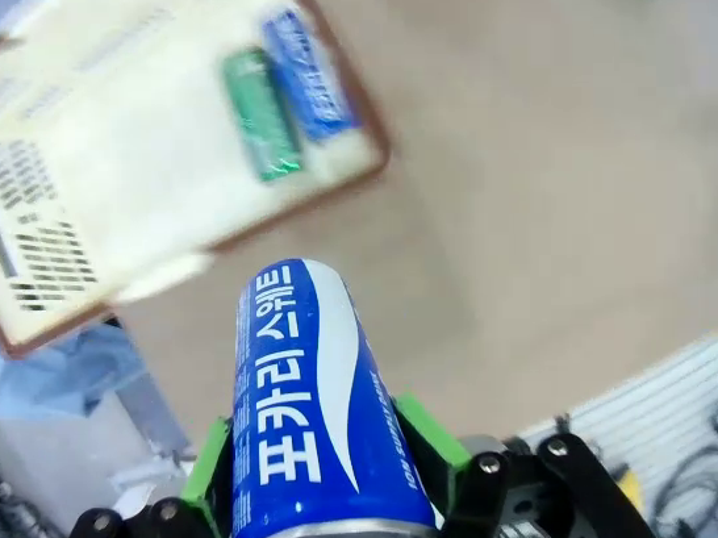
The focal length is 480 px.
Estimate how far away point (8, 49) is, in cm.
36.1
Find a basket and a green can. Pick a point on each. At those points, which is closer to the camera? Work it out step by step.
Basket: at (86, 162), depth ~ 51.3 cm
Green can: at (270, 142), depth ~ 43.5 cm
Comparison: 43.5 < 51.3
Closer: green can
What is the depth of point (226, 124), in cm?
47.4
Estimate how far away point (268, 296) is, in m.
0.165
